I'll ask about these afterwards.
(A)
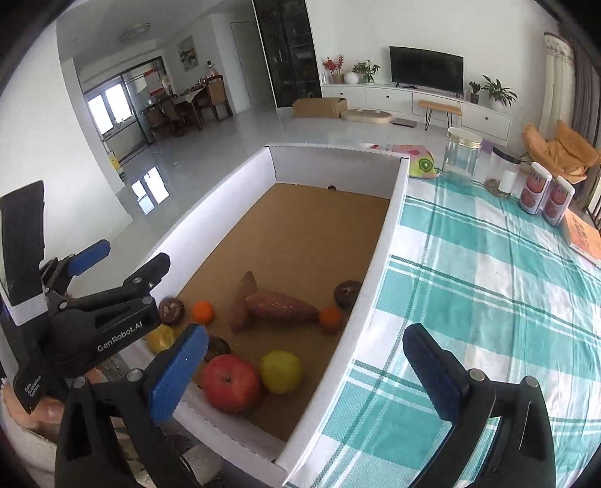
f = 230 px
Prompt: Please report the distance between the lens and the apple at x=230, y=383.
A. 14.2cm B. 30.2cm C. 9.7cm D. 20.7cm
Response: D

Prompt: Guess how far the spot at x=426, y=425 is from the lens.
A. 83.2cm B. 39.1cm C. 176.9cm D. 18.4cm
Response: D

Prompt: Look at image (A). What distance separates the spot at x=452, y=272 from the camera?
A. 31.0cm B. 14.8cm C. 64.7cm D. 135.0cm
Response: A

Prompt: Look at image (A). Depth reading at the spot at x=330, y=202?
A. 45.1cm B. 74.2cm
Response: A

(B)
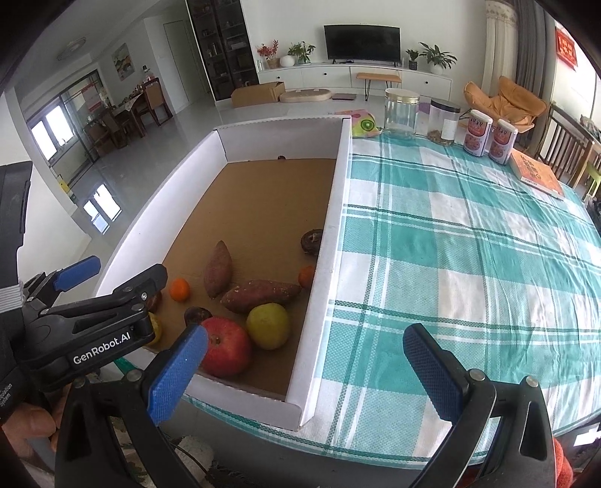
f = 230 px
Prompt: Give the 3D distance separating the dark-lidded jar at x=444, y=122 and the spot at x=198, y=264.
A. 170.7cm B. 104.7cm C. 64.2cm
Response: C

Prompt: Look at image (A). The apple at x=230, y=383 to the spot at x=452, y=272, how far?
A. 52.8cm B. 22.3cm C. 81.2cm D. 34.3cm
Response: D

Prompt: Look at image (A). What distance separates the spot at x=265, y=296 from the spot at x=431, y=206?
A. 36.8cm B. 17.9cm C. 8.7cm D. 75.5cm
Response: A

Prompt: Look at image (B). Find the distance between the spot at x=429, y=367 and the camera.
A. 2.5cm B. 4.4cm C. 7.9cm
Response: C

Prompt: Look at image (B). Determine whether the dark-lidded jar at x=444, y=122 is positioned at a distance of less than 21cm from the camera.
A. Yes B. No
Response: B

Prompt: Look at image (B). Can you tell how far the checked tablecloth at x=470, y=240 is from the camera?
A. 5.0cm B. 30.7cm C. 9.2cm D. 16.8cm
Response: B

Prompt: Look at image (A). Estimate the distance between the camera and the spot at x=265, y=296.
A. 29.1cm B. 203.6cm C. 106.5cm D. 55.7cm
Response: A

